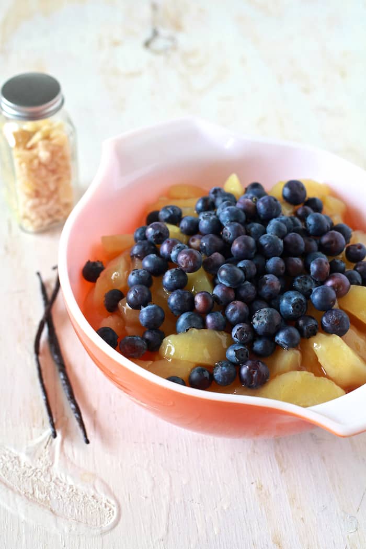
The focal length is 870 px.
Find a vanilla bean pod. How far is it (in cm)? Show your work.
Pixel: (61, 363)
Endpoints: (38, 273), (86, 442)
Size in pixels = sqrt((86 - 38)**2 + (442 - 273)**2) = 176 px
Physical size ~ 11.5 cm
Distance from the camera = focal length * physical size / size in pixels = 870 * 11.5 / 176 = 56.8 cm
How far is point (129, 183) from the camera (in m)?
0.60
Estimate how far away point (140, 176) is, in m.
0.60
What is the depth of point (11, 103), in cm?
61.5
